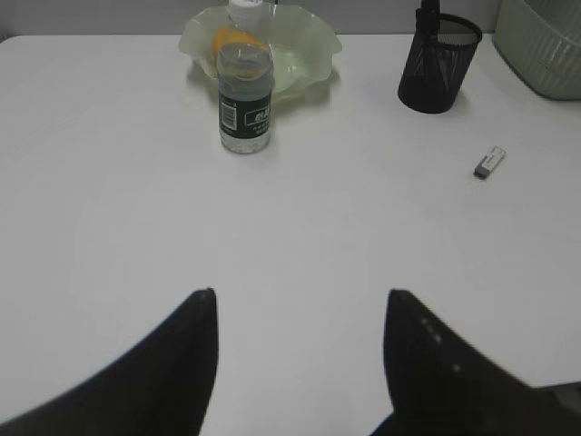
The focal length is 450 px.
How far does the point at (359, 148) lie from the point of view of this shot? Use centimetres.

54 cm

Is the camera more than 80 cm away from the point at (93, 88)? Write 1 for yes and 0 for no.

0

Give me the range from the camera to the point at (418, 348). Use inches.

4 in

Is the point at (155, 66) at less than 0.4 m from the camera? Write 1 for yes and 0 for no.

0

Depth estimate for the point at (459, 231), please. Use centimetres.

47 cm

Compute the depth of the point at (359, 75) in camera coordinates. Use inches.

26 in

